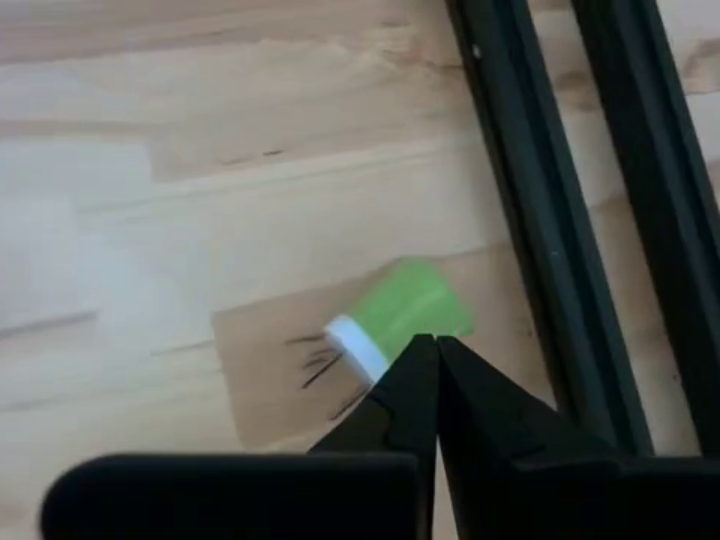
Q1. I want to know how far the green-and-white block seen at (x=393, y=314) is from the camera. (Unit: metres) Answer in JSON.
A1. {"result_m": 0.155}

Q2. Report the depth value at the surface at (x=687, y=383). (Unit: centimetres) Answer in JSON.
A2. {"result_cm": 17.4}

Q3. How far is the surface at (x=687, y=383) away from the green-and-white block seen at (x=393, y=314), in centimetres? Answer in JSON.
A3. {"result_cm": 11.7}

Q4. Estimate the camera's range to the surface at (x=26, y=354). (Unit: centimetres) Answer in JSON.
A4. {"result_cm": 14.3}

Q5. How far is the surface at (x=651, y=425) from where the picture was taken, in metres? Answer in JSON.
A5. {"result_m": 0.173}

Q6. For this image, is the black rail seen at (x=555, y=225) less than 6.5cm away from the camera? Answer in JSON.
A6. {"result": false}

